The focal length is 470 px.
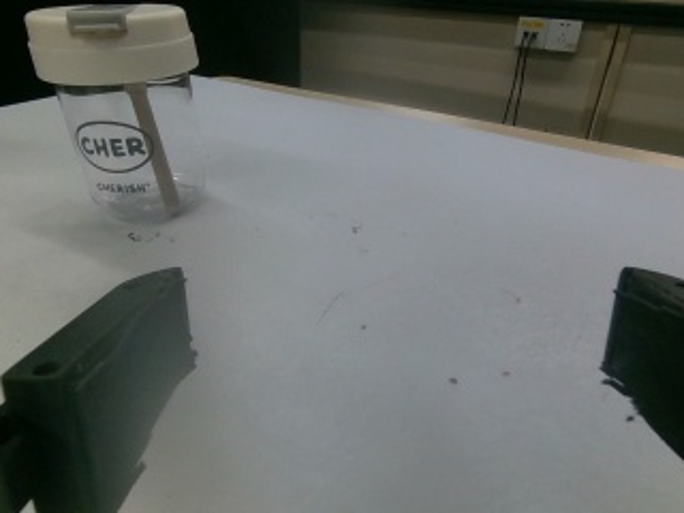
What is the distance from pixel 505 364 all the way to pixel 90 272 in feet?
0.682

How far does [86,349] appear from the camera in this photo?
2.53 inches

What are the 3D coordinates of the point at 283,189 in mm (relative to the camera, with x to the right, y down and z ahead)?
(-41, -47, 326)

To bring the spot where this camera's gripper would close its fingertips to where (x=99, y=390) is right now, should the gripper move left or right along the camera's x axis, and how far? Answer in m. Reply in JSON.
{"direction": "left", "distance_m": 0.045}

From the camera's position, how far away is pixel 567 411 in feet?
0.544

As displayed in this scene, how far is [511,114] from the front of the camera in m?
1.431

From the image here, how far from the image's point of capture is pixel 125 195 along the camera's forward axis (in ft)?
0.897

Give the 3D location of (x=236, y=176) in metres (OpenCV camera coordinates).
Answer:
(-0.078, -0.059, 0.346)

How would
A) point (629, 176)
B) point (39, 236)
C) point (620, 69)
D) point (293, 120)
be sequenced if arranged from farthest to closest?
1. point (620, 69)
2. point (293, 120)
3. point (629, 176)
4. point (39, 236)

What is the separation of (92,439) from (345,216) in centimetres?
23.7

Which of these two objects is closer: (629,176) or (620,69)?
(629,176)

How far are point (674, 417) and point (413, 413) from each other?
10.1cm

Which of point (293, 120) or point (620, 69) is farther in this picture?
point (620, 69)

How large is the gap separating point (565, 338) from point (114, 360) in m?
0.185

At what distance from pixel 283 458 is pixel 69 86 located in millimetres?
210

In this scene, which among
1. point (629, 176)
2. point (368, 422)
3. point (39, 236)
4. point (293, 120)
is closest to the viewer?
point (368, 422)

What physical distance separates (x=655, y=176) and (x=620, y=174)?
0.084ft

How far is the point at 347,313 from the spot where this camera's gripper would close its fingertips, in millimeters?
105

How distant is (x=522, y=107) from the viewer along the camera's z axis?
141.1cm

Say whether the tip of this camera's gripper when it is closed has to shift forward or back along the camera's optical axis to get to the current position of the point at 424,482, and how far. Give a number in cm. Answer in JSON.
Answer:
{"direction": "forward", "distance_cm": 3.3}

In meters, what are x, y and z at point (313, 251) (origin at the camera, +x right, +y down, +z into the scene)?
(-0.016, -0.003, 0.259)

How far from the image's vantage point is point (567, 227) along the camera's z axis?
0.912ft

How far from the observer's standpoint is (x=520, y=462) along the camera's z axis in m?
0.149

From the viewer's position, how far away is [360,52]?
1559mm

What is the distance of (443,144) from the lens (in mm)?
401

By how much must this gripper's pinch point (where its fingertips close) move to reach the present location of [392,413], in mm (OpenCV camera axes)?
(6, 50, 55)

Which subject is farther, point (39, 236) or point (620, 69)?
point (620, 69)
